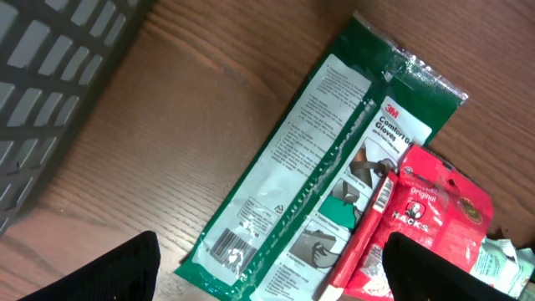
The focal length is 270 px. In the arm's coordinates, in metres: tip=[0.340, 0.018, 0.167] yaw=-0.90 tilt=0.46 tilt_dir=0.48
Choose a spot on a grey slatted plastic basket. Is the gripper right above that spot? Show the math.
Grey slatted plastic basket: pixel (65, 37)
Going straight down, the gripper lands at: (251, 184)
Offset right in the image ~ -0.115 m
Offset up in the image ~ 0.099 m
Image right, in the arm's axes = (cos(yaw), sin(yaw)) = (cos(-0.90), sin(-0.90)) = (0.622, -0.783)
Image up, in the arm's axes = (-sin(yaw), cos(yaw)) = (0.783, 0.622)
Move = offset right * image right + offset up * image up = -0.115 * (0.622, -0.783) + 0.099 * (0.783, 0.622) = (0.006, 0.152) m
Target = tip + move = (0.340, 0.018) + (0.006, 0.152) = (0.346, 0.170) m
Length of the move = sqrt(0.006**2 + 0.152**2) = 0.152 m
Lined up (within 0.02 m)? 0.152 >= 0.02, so no
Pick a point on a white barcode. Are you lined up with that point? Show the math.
White barcode: pixel (232, 252)
Going straight down, the gripper lands at: (251, 184)
Offset right in the image ~ -0.018 m
Offset up in the image ~ -0.064 m
Image right, in the arm's axes = (cos(yaw), sin(yaw)) = (cos(-0.90), sin(-0.90)) = (0.622, -0.783)
Image up, in the arm's axes = (-sin(yaw), cos(yaw)) = (0.783, 0.622)
Move = offset right * image right + offset up * image up = -0.018 * (0.622, -0.783) + (-0.064) * (0.783, 0.622) = (-0.061, -0.026) m
Target = tip + move = (0.340, 0.018) + (-0.061, -0.026) = (0.279, -0.008) m
Length of the move = sqrt((-0.061)**2 + (-0.026)**2) = 0.066 m
Lined up (within 0.02 m)? 0.066 >= 0.02, so no
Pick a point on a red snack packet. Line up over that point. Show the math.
Red snack packet: pixel (439, 209)
Going straight down, the gripper lands at: (251, 184)
Offset right in the image ~ 0.172 m
Offset up in the image ~ -0.019 m
Image right, in the arm's axes = (cos(yaw), sin(yaw)) = (cos(-0.90), sin(-0.90)) = (0.622, -0.783)
Image up, in the arm's axes = (-sin(yaw), cos(yaw)) = (0.783, 0.622)
Move = offset right * image right + offset up * image up = 0.172 * (0.622, -0.783) + (-0.019) * (0.783, 0.622) = (0.092, -0.146) m
Target = tip + move = (0.340, 0.018) + (0.092, -0.146) = (0.432, -0.128) m
Length of the move = sqrt(0.092**2 + (-0.146)**2) = 0.173 m
Lined up before moving (within 0.02 m)? 0.173 >= 0.02, so no
